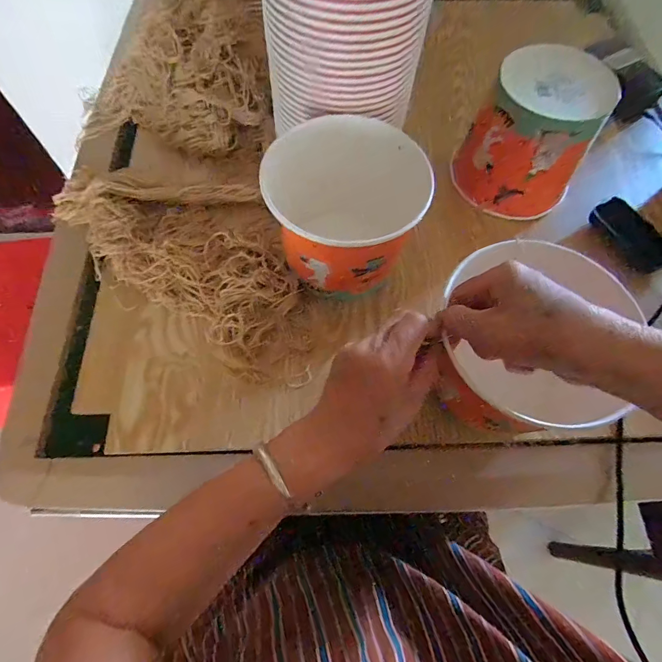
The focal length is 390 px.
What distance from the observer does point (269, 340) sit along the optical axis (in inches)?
17.05

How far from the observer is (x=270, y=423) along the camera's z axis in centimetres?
40.9

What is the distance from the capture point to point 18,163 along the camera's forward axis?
1.030m

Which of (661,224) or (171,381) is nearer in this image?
(171,381)

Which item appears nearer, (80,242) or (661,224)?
(80,242)

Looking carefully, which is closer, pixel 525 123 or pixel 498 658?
pixel 498 658

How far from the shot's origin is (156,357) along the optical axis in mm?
441

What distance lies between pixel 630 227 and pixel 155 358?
23.51 inches

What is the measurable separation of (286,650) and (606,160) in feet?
2.327

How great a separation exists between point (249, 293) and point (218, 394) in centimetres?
11.8

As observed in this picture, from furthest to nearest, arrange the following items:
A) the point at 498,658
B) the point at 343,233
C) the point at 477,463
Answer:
the point at 343,233, the point at 477,463, the point at 498,658

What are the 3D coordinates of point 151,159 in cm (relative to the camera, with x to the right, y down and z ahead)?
(-25.0, -23.9, 53.9)

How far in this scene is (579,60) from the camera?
0.477 meters

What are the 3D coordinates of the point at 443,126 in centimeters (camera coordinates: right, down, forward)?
(31.4, -57.2, 108.1)

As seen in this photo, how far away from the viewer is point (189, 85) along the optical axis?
0.490m

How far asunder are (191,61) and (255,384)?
0.406 meters

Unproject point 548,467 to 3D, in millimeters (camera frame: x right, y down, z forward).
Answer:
(231, 145, 411)

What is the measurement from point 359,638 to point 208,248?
1.340ft

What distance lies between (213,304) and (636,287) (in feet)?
1.686

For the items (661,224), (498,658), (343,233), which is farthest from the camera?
(661,224)

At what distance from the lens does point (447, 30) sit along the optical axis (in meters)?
0.976

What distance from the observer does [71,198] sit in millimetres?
503

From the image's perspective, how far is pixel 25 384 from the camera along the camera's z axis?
1.413 feet
